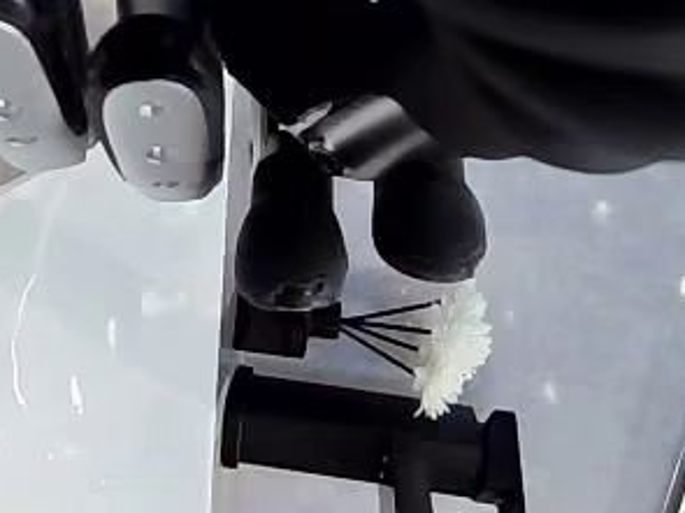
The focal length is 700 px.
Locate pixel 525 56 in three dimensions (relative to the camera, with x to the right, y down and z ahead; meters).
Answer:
(0.015, -0.016, 0.058)

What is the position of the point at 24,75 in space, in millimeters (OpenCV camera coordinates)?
(-45, -26, 94)

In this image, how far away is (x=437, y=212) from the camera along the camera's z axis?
0.373 ft

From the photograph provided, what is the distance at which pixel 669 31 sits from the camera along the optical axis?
5.1 centimetres

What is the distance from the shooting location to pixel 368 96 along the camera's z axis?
0.086 m

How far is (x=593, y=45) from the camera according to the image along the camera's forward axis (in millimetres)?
53

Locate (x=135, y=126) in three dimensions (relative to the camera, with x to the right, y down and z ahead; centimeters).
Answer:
(-3.1, -1.9, 10.1)

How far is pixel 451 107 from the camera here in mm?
74

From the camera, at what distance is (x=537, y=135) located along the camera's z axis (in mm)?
69

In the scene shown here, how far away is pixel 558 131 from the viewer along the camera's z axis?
66mm

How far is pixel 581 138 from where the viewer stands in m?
0.065

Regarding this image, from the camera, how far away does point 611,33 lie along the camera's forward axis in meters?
0.052

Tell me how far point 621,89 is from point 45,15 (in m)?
0.071
